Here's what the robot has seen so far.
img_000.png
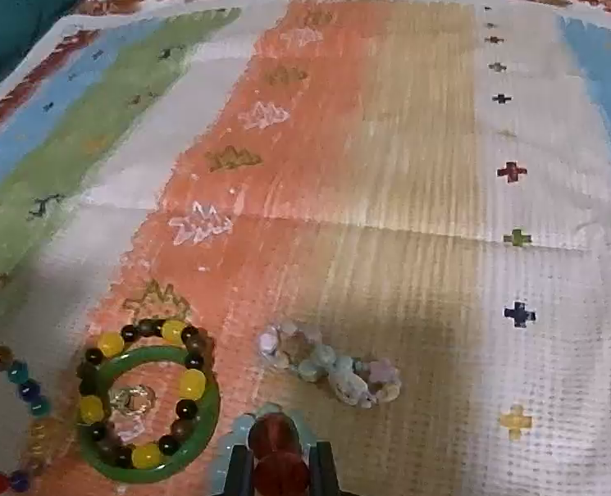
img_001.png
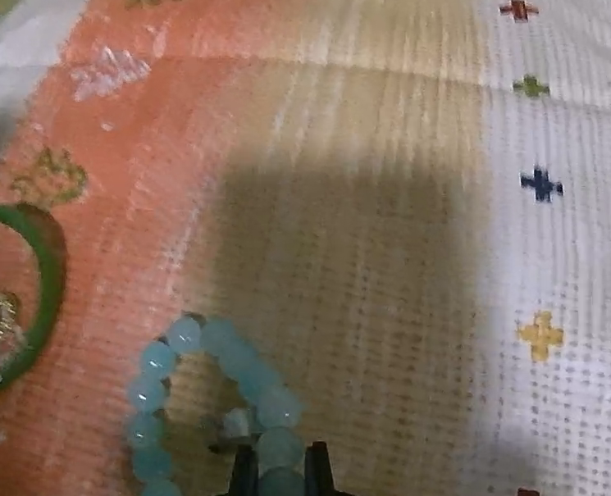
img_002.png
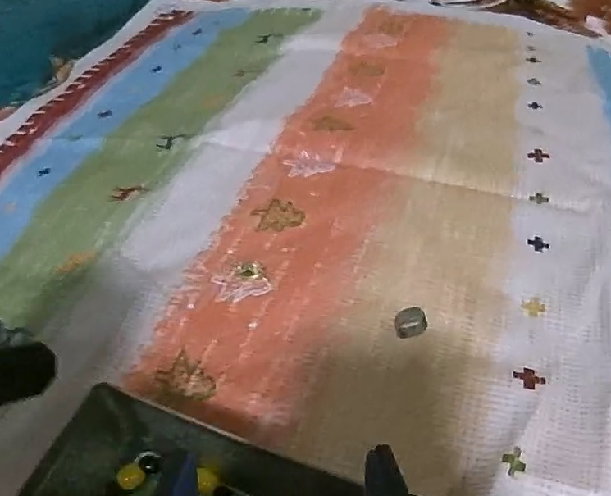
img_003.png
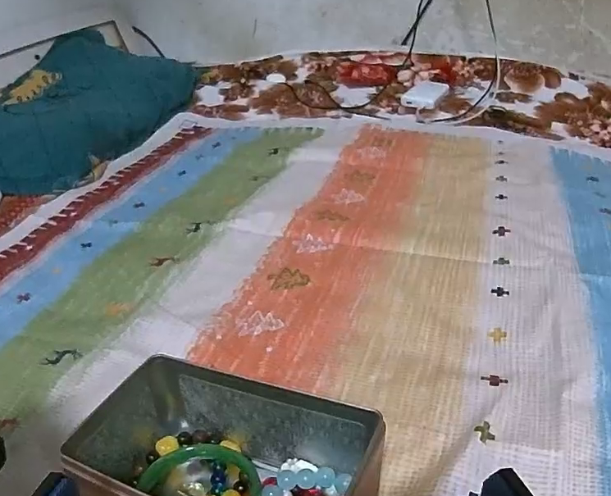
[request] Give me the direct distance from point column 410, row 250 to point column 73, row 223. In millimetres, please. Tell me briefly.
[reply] Roughly 451 mm in a straight line.
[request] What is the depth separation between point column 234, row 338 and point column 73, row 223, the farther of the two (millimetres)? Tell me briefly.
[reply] By about 250 mm.
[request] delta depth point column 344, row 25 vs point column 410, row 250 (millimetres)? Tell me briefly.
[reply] Point column 344, row 25 is 670 mm farther back.
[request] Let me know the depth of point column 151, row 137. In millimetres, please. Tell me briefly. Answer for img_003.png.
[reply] 958 mm or so.
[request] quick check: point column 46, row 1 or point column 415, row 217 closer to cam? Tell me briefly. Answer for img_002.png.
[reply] Point column 415, row 217, I think.
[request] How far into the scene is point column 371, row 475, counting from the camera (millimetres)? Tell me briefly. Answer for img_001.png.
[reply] 129 mm or so.
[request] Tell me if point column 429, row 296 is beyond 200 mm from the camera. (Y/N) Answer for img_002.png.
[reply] Y
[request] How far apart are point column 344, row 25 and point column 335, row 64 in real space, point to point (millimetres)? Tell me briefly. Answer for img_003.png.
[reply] About 112 mm apart.
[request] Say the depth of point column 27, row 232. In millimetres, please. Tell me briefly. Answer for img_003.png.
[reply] The camera is 640 mm from point column 27, row 232.
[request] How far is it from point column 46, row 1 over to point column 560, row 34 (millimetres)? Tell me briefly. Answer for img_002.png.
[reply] Roughly 818 mm.
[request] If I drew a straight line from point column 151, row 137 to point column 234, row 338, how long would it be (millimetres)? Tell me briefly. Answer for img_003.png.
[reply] About 680 mm apart.
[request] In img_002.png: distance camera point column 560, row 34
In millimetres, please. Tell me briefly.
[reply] Its depth is about 641 mm.
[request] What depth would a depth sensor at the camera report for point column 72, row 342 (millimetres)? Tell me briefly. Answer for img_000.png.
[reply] 263 mm or so.
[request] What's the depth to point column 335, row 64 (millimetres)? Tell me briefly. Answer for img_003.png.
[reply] It's about 1175 mm away.
